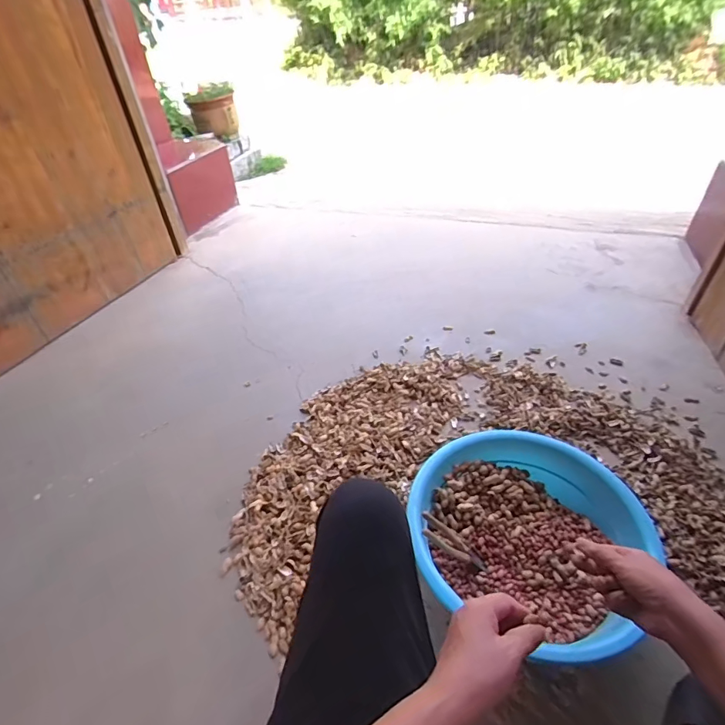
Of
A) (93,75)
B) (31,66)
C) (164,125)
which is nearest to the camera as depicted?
(31,66)

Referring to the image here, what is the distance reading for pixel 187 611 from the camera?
1.043 meters

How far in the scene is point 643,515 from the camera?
32.46 inches

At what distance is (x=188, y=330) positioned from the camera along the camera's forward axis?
5.339 ft

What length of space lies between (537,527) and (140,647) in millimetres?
910

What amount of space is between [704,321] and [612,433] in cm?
57.5

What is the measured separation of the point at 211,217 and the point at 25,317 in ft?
3.828

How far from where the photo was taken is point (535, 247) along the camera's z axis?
1.954 m

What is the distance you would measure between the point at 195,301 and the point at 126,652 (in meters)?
1.223

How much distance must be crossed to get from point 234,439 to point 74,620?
0.531 m

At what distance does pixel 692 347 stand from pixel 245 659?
159.1 cm

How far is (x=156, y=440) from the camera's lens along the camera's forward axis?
4.181ft

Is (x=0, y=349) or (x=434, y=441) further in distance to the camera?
(x=0, y=349)

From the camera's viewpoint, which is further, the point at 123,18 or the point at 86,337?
the point at 123,18

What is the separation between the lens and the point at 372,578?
1.558 feet

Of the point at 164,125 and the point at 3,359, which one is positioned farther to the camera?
the point at 164,125

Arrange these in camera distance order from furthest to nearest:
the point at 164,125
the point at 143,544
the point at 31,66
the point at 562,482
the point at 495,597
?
the point at 164,125, the point at 31,66, the point at 143,544, the point at 562,482, the point at 495,597

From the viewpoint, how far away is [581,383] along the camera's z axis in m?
1.345

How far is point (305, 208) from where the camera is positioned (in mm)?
2417

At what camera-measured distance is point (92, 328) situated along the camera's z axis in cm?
164.5

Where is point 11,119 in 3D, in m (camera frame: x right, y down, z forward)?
(-1.065, -0.737, 1.314)

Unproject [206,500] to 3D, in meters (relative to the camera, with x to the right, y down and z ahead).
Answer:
(-0.425, 0.377, 1.180)

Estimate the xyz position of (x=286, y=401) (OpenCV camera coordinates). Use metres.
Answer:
(-0.233, 0.120, 1.332)
